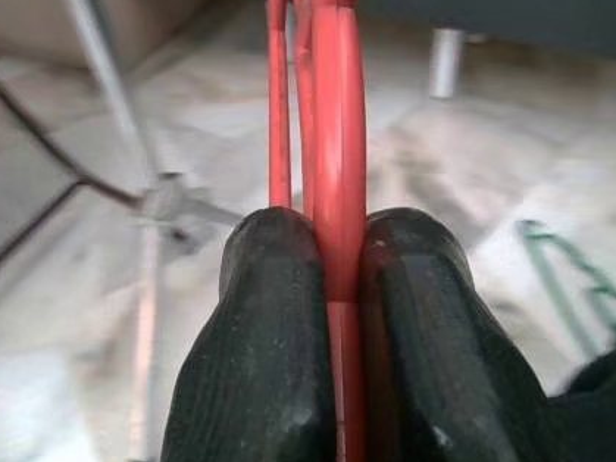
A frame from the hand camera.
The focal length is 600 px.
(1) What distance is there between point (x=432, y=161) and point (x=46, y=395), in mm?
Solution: Somewhere around 751 mm.
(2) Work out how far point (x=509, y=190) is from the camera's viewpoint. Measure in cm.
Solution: Around 104.7 cm.
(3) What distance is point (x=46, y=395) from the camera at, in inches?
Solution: Maybe 33.7 in.
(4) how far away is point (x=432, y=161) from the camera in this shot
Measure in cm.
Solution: It's about 111.0 cm away.
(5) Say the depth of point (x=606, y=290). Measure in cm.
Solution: About 90.2 cm.
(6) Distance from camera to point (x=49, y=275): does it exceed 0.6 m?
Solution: yes
